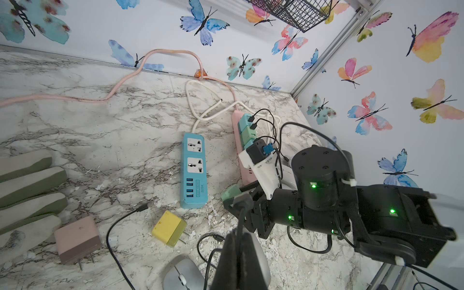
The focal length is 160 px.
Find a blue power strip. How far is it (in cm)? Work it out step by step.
Pixel: (194, 185)
Opposite edges: (193, 208), (194, 134)
Size in pixels = sqrt((194 - 193)^2 + (208 - 134)^2) = 74 px
Actual size: about 16.0 cm
Distance from the camera = focal length * actual size / size in pixels = 160 * 16.0 / 74 = 34.6 cm
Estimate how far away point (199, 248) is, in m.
0.309
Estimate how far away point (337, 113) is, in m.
0.727
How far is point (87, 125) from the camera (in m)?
0.327
